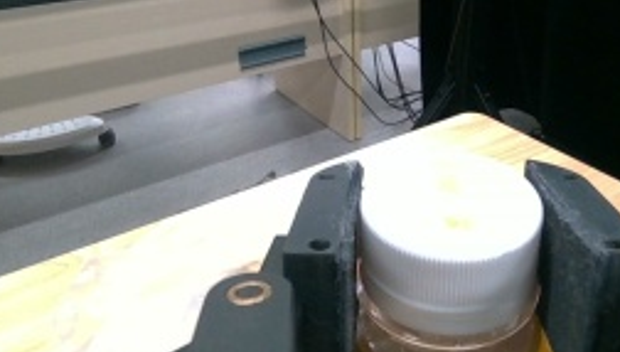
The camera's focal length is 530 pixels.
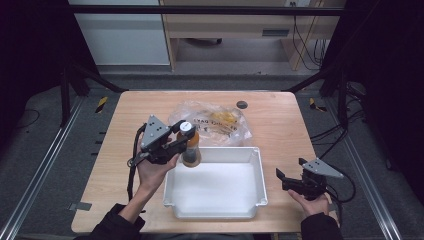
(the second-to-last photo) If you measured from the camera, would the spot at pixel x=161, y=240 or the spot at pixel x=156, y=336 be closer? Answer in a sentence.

Out of the spot at pixel x=161, y=240 and the spot at pixel x=156, y=336, closest to the camera is the spot at pixel x=156, y=336.

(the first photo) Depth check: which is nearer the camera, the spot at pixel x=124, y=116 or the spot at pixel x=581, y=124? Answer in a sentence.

Between the spot at pixel x=124, y=116 and the spot at pixel x=581, y=124, the one that comes first in depth is the spot at pixel x=581, y=124.

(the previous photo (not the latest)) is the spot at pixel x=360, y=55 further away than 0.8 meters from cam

Yep.

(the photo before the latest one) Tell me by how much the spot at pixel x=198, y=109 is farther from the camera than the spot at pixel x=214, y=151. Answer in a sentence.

The spot at pixel x=198, y=109 sits deeper in the scene than the spot at pixel x=214, y=151, by 0.30 meters.

